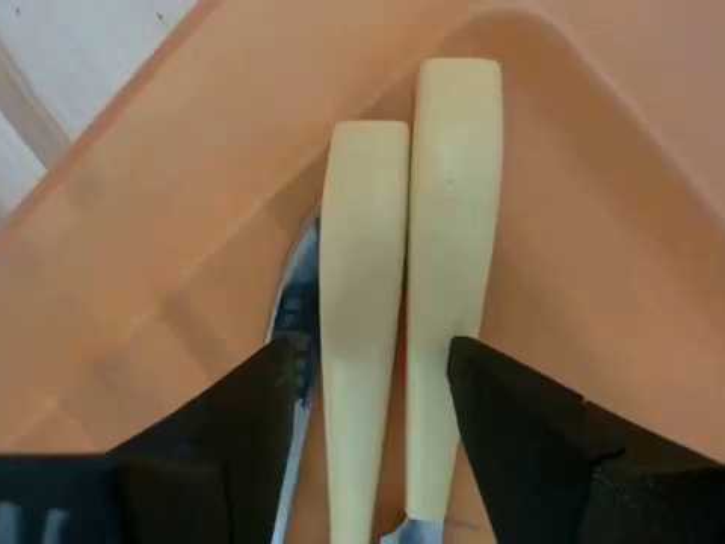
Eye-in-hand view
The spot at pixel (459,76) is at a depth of 0.10 metres.
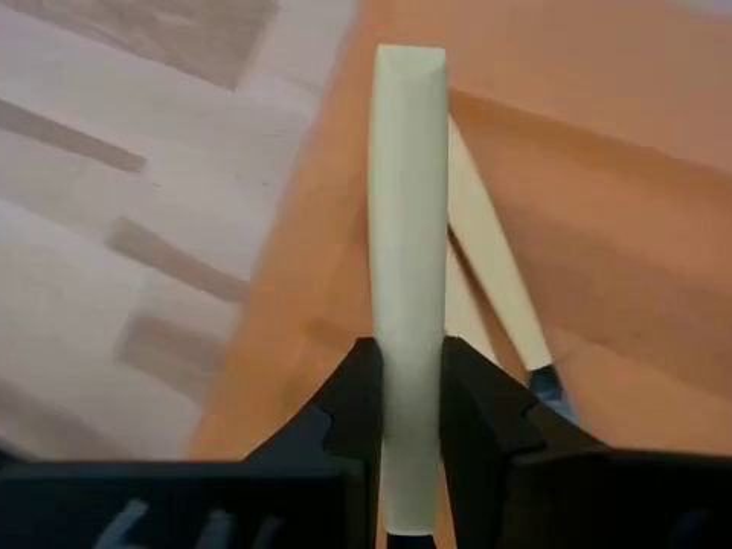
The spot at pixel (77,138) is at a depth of 0.23 metres.
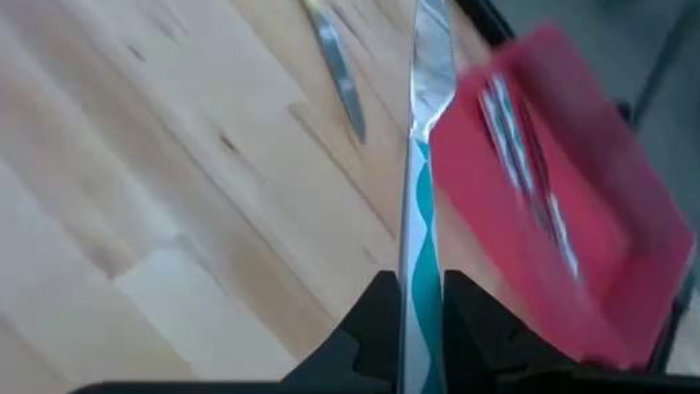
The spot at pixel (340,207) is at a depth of 0.30 metres.
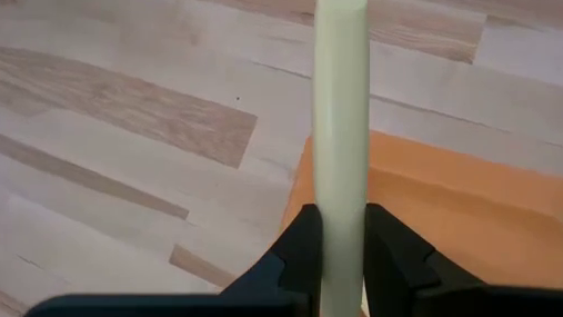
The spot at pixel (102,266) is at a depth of 0.30 metres.
